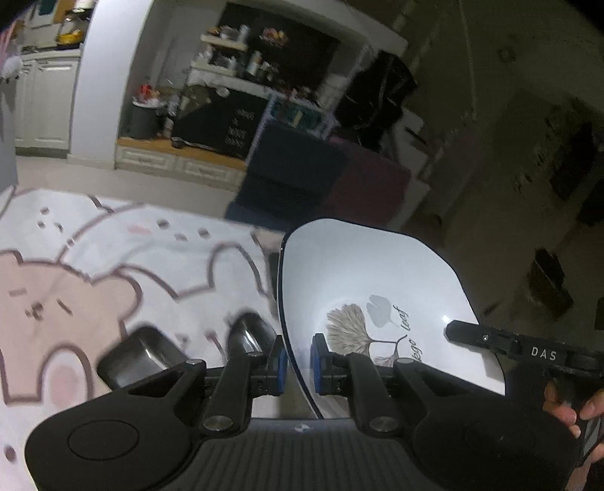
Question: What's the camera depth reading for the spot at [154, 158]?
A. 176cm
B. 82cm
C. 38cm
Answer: A

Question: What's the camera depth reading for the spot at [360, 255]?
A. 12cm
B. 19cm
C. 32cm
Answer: B

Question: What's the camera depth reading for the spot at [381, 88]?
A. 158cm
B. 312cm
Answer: A

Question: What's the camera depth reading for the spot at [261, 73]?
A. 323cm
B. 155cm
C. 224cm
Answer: B

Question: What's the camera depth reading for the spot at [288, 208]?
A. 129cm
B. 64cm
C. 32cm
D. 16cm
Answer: A

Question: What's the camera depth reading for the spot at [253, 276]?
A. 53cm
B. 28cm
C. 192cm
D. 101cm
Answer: A

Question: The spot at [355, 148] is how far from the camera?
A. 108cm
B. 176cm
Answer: B

